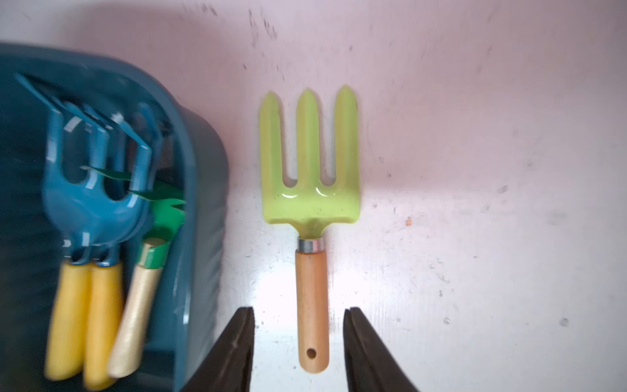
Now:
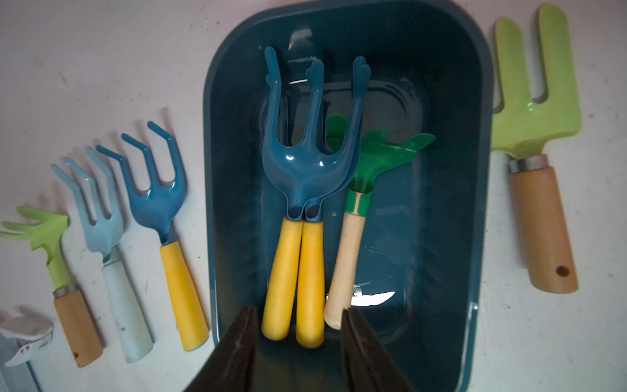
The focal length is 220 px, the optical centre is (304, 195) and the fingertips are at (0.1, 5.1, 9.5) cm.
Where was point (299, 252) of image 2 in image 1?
[87, 296]
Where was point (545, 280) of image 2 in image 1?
[301, 357]
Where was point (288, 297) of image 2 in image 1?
[72, 340]
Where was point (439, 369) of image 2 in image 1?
out of view
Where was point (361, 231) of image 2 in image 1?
[155, 282]
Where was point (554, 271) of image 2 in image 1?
[306, 352]
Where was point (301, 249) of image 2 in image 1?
[89, 293]
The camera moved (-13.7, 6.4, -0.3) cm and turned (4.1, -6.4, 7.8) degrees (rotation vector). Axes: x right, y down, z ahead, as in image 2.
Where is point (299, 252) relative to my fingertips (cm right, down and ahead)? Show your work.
Same point in image 1: (87, 296)
Lens distortion: small
Corrected for the turn = (87, 296) rotated by (-4.1, 6.4, -7.8) degrees = (139, 331)
Parallax in x = 139 - 299 = -160 px
Pixels from centre = 139 - 304 = -165 px
Depth = (focal length × move right - pixels from centre × move ahead) / parallax = (220 × (-13.7) - (-165) × (-0.3)) / (-160) = (-3014 - 49.5) / (-160) = -3063.5 / (-160) = 19.1 cm
Right of the camera ≈ -0.4 cm
Down from the camera ≈ 4.6 cm
Offset = (right, down, depth) - fingertips = (-0.4, 4.6, 19.1) - (0.1, 5.1, 9.5) = (-0.5, -0.5, 9.6) cm
Would closing now pinch that exact spot? no
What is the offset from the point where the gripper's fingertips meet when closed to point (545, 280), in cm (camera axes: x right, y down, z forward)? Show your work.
Same point in image 1: (301, 357)
Lens distortion: small
Corrected for the turn = (301, 357) rotated by (-4.1, 6.4, -7.8) degrees = (351, 382)
Parallax in x = 351 - 545 = -194 px
Pixels from centre = 351 - 304 = 47 px
Depth = (focal length × move right - pixels from centre × move ahead) / parallax = (220 × (-13.7) - 47 × (-0.3)) / (-194) = (-3014 - (-14.1)) / (-194) = -2999.9 / (-194) = 15.5 cm
Right of the camera ≈ 17.1 cm
Down from the camera ≈ 5.6 cm
Offset = (right, down, depth) - fingertips = (17.1, 5.6, 15.5) - (0.1, 5.1, 9.5) = (17.0, 0.5, 6.0) cm
Would closing now pinch that exact spot? no
